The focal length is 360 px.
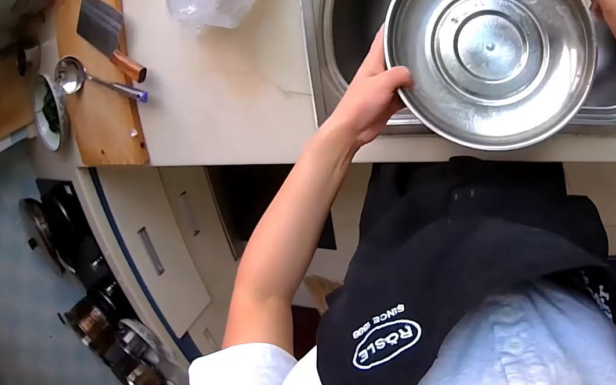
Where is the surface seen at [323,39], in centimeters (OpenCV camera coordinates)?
(1.4, -23.0, 51.0)

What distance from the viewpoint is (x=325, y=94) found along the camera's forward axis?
54.3 centimetres

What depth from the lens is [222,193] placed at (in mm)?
1807

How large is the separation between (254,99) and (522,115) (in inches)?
17.12

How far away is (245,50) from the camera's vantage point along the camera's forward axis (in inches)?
22.45

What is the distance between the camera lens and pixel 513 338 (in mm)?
163

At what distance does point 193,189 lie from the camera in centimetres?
157.0

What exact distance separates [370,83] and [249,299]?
0.832ft

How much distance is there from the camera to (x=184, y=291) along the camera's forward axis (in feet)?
4.883

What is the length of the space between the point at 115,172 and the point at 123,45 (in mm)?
640

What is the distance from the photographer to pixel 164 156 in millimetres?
766

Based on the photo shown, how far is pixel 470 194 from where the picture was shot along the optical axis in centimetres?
35.5

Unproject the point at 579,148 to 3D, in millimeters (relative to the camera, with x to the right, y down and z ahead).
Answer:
(392, -64, 410)

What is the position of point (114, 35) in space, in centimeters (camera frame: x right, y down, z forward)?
(-44.6, -31.1, 63.7)

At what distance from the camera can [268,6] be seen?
0.507 meters
